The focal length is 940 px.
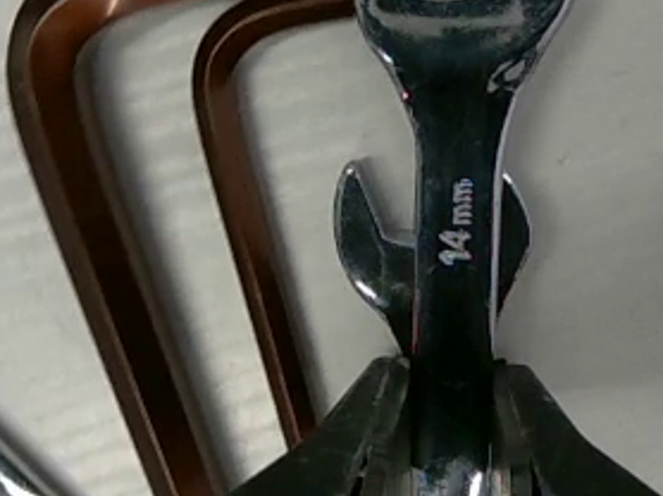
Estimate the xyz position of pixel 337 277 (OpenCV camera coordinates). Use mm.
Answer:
(1, 5, 146)

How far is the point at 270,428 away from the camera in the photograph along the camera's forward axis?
0.156 metres

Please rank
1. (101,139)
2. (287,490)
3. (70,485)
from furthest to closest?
(70,485)
(101,139)
(287,490)

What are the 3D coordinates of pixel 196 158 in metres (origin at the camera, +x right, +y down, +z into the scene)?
(-0.019, -0.013, 0.142)

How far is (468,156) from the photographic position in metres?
0.128

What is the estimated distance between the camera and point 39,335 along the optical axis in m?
0.154

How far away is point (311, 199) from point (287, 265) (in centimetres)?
1.1

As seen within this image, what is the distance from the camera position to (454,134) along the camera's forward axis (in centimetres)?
12.7

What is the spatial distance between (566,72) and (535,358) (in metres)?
0.046

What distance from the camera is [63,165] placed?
0.140 meters

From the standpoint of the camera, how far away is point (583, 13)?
12.9 cm

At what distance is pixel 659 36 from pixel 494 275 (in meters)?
0.041

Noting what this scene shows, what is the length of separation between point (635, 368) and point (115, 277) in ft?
0.270

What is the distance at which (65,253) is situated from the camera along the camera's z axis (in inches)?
5.78

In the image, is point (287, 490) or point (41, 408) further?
point (41, 408)

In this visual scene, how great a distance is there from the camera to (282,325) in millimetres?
147

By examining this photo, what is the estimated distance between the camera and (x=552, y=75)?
132 mm

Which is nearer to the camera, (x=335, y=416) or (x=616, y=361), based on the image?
(x=335, y=416)

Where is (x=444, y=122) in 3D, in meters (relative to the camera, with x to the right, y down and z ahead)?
(0.016, -0.017, 0.127)

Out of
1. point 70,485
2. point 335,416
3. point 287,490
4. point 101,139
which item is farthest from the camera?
point 70,485

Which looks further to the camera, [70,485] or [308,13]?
[70,485]

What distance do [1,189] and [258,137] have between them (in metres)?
0.039

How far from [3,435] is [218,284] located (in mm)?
46
